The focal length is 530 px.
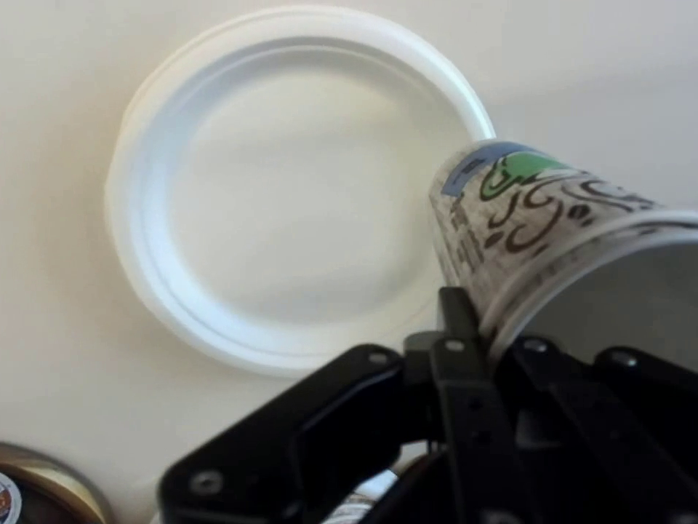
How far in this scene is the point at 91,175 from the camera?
28.8 centimetres

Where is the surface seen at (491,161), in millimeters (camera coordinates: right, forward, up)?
(52, 195, 37)

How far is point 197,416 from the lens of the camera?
37.4cm

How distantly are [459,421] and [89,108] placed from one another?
25.8 centimetres

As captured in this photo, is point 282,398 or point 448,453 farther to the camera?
point 282,398

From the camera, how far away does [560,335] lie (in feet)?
0.614

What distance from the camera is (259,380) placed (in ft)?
1.202

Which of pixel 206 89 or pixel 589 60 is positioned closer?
pixel 206 89

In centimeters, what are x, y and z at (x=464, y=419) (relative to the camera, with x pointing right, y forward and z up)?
(2.0, 9.2, -2.7)

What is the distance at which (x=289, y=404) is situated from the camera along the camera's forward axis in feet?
0.341

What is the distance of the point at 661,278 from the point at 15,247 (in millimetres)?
314

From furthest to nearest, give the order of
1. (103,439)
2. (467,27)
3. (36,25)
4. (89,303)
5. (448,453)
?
(103,439) → (89,303) → (467,27) → (36,25) → (448,453)

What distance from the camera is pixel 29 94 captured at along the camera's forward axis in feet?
0.878

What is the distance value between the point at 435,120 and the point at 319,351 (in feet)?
0.526

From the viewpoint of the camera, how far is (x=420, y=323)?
343mm

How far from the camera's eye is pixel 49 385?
1.129ft

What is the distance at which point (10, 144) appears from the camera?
0.907 feet

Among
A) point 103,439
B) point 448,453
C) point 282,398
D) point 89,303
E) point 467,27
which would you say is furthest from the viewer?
point 103,439

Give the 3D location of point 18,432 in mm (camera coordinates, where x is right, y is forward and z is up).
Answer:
(-217, 358, -112)

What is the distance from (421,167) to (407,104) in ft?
0.123

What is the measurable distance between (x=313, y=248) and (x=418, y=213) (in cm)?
6.7

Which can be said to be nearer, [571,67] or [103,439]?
[571,67]

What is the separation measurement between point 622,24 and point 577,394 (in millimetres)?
274
